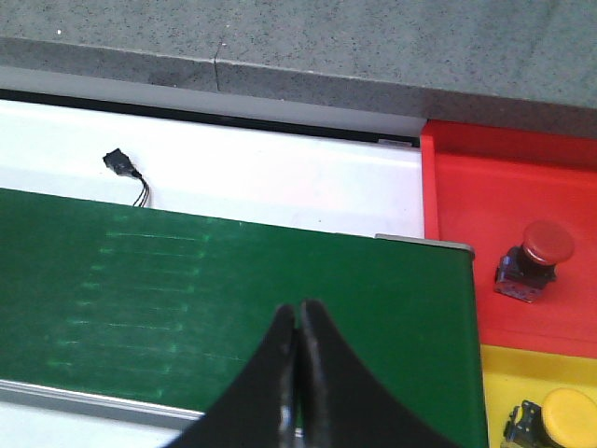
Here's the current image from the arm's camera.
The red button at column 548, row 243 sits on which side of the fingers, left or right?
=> Right, as far as I can tell.
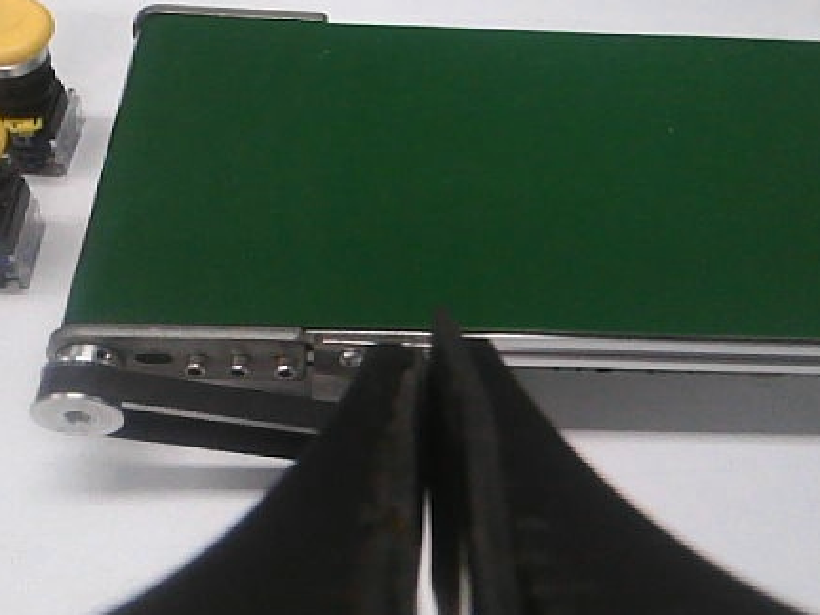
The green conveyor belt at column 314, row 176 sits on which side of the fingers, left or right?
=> Left, as far as I can tell.
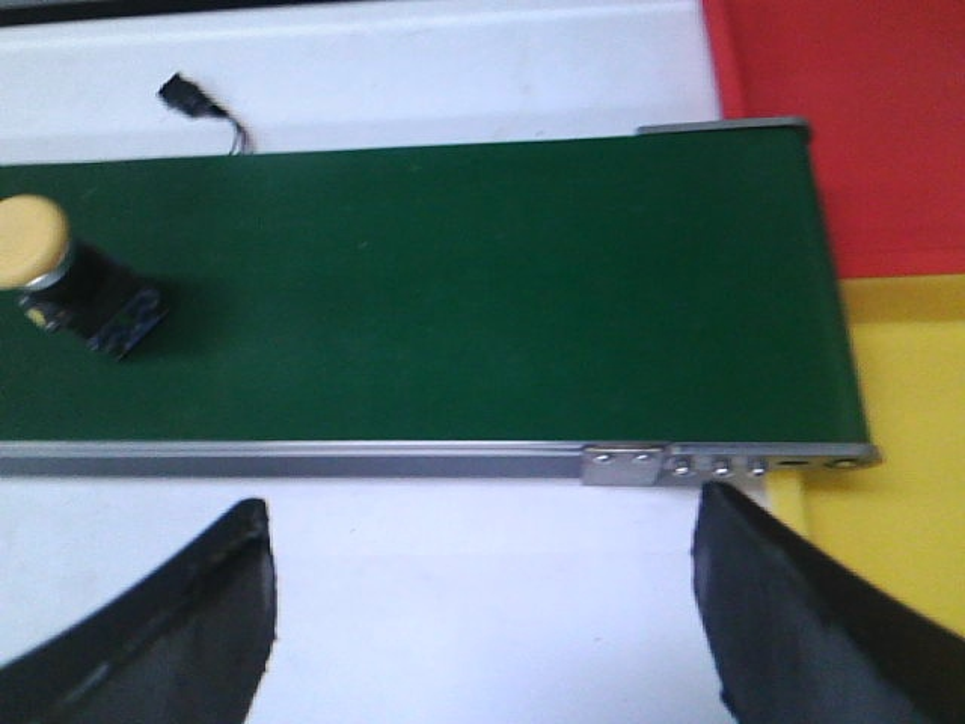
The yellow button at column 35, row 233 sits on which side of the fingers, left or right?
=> Left, as far as I can tell.
